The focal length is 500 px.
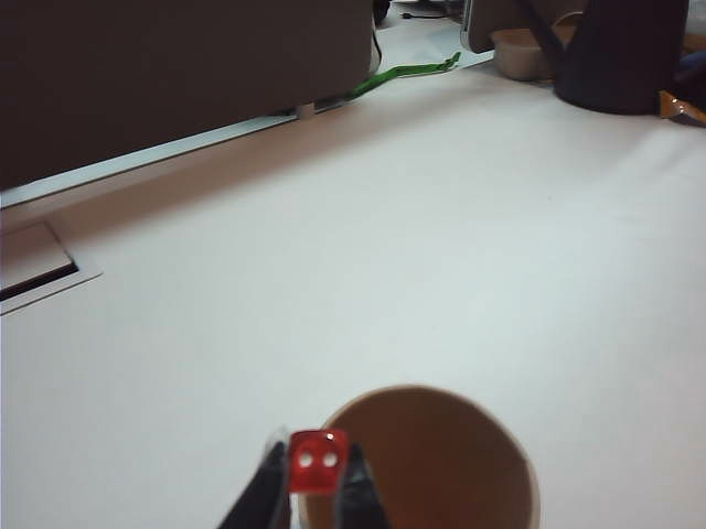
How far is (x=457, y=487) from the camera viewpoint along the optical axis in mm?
191

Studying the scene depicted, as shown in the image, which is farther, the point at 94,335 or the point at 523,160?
the point at 523,160

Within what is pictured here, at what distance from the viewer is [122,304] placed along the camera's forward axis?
0.356 m

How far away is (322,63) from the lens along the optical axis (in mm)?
600

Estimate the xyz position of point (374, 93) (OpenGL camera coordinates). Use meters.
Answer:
(0.017, 0.245, -0.711)

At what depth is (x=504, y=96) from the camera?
70.3 cm

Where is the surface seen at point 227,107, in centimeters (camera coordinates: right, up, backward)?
(-14.6, 17.2, -54.3)

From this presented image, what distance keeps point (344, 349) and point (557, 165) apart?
1.125ft

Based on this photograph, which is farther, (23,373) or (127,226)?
(127,226)

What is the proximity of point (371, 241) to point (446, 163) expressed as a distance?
6.62 inches

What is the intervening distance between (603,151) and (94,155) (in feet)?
1.741

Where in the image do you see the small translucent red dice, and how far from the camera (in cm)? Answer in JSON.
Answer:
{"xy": [319, 462], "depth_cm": 9.8}

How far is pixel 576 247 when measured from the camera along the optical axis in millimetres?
416

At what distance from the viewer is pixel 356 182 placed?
1.644 feet

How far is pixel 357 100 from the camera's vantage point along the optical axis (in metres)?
0.686

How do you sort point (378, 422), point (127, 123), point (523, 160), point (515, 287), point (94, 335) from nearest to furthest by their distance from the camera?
point (378, 422), point (94, 335), point (515, 287), point (127, 123), point (523, 160)

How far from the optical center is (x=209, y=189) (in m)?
0.489

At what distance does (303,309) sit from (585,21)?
55.4 cm
